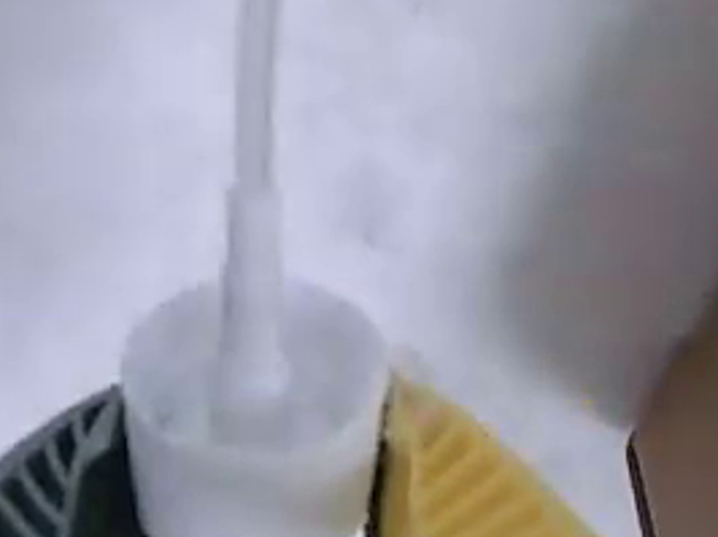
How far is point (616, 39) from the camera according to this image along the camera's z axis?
147 millimetres

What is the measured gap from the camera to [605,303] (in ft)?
0.575

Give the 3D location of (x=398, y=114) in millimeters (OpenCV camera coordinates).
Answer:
(5, -19, 155)

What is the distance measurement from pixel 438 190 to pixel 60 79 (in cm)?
5.1

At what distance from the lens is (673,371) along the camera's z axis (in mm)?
179

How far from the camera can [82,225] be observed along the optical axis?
162 millimetres

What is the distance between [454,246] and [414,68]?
0.098ft

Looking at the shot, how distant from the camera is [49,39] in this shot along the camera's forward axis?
14.3cm

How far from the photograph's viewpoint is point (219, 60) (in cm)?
14.7

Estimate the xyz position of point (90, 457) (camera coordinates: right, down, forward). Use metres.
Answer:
(-0.024, 0.017, 0.111)

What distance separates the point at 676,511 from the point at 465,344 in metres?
0.036

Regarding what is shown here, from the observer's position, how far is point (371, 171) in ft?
0.527

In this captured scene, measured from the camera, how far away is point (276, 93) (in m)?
0.150

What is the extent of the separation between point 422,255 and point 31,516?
0.079 metres

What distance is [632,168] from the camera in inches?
6.30

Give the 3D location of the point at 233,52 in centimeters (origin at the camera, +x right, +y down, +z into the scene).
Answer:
(-1.5, -2.6, 14.6)

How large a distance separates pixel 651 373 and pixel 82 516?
10.1cm
